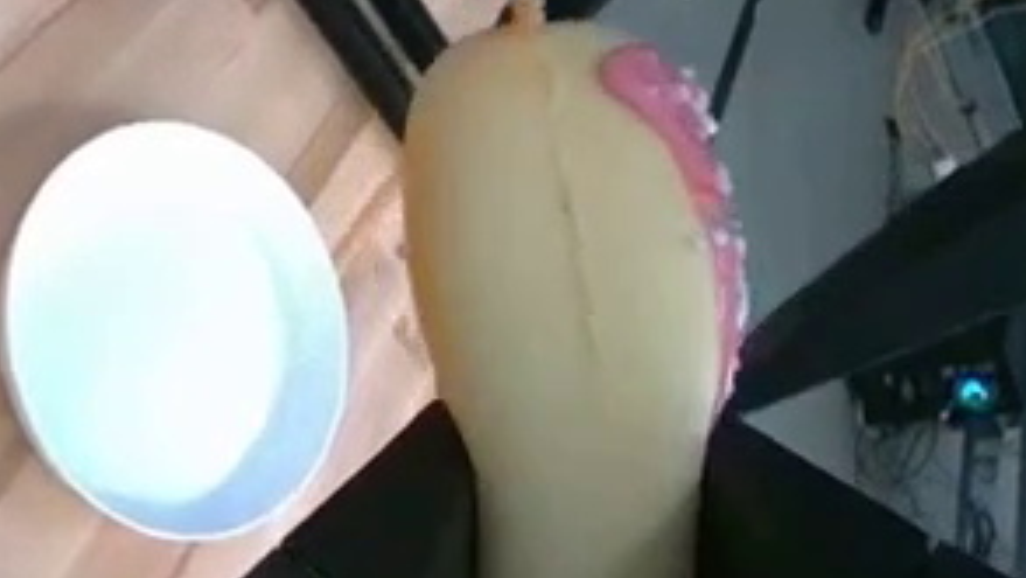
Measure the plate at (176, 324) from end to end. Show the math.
Real size ≈ 19.3 cm
Opposite edges: (175, 124), (175, 537)
Size in the image = 537 - 124 = 413 px
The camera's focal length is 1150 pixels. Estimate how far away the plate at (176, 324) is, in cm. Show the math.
Depth = focal length × real size / size in the image = 1150 × 19.3 / 413 = 53.7 cm
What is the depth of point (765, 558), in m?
0.079
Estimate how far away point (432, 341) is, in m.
0.095
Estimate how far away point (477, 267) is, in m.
0.091
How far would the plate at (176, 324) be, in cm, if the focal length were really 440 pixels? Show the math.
Depth = focal length × real size / size in the image = 440 × 19.3 / 413 = 20.6 cm
